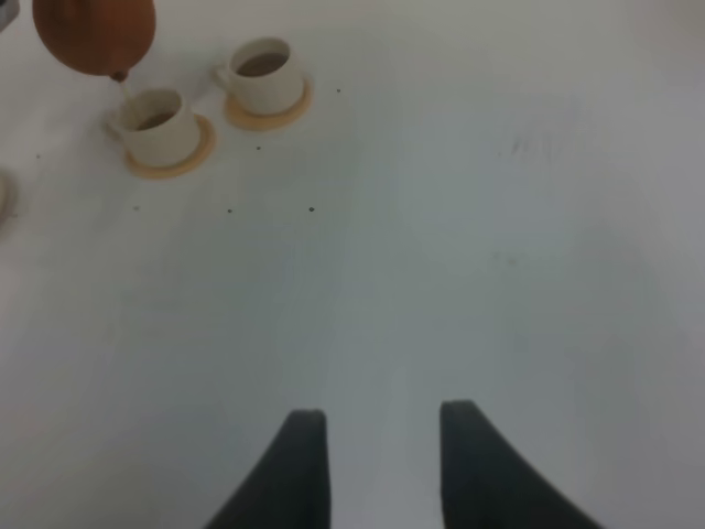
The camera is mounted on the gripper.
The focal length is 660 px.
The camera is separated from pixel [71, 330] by 46.5 cm.
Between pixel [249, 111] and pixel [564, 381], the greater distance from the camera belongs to pixel [249, 111].
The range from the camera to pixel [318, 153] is 53.5 cm.
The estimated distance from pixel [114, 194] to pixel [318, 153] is 17.2 cm.
